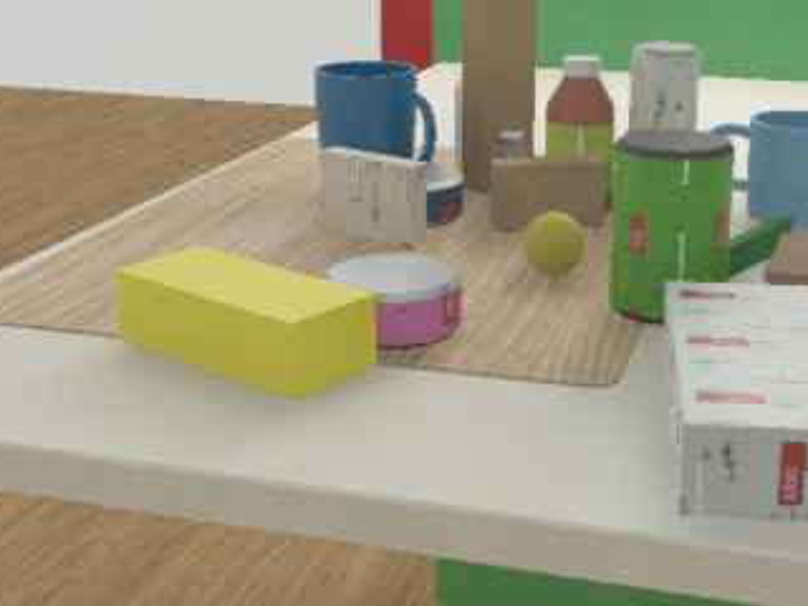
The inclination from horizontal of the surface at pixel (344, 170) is 89°.
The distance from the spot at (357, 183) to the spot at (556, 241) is 7 inches.
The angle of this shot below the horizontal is 19°.
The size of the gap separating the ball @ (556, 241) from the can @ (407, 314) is 3 inches.
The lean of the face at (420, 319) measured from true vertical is 0°.
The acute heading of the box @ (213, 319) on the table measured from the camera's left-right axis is 41°.
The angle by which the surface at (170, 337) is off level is 90°.
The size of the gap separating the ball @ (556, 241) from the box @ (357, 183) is 4 inches.
